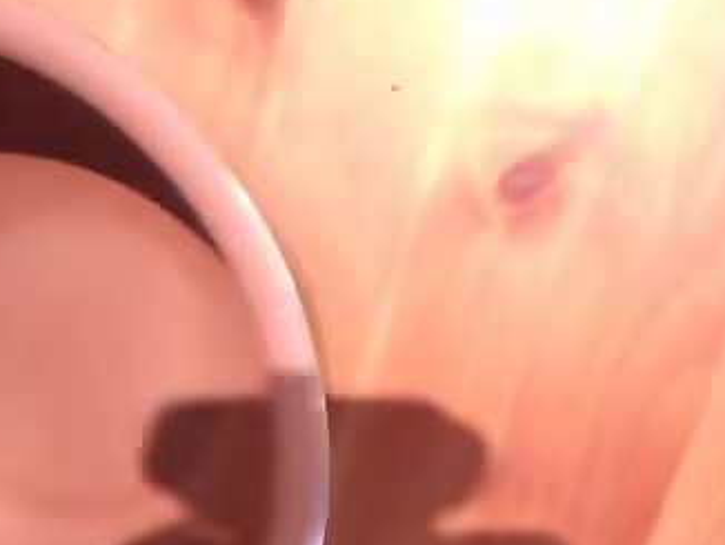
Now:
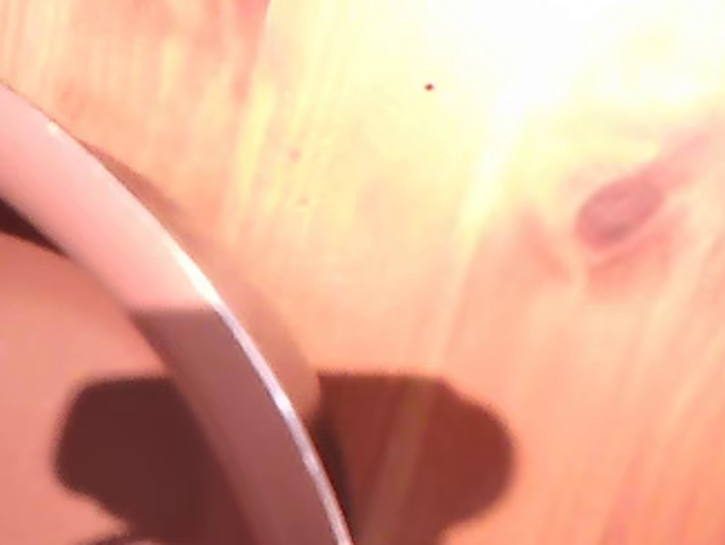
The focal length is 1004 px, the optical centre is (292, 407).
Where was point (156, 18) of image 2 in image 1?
[203, 36]
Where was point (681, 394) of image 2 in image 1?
[571, 311]
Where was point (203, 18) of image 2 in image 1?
[236, 37]
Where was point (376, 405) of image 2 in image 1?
[354, 317]
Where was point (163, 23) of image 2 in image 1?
[207, 40]
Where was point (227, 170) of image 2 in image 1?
[251, 145]
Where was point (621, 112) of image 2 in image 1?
[529, 108]
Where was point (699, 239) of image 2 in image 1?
[584, 199]
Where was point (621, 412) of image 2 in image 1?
[528, 324]
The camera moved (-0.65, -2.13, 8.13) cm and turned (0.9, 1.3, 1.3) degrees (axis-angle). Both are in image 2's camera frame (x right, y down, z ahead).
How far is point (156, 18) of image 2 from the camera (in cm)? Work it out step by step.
In image 1: (203, 36)
Lens distortion: small
With the camera's turn undone = (203, 36) rotated by (-0.9, -1.3, -1.3) degrees = (172, 55)
Parallax in y = 55 - 18 = 37 px
Pixels from centre = 55 - 407 = -352 px
Depth = (focal length * move down - pixels from centre * move ahead) / parallax = (1004 * (-2.13) - (-352) * 8.13) / 37 = (-2138.52 - (-2861.76)) / 37 = 723.24 / 37 = 19.5 cm
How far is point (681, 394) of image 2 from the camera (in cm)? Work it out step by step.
In image 1: (571, 311)
Lens distortion: small
With the camera's turn undone = (571, 311) rotated by (-0.9, -1.3, -1.3) degrees = (544, 321)
Parallax in x = 544 - 681 = -137 px
Pixels from centre = 544 - 292 = 252 px
Depth = (focal length * move right - pixels from centre * move ahead) / parallax = (1004 * (-0.65) - 252 * 8.13) / (-137) = (-652.6 - 2048.76) / (-137) = -2701.36 / (-137) = 19.7 cm
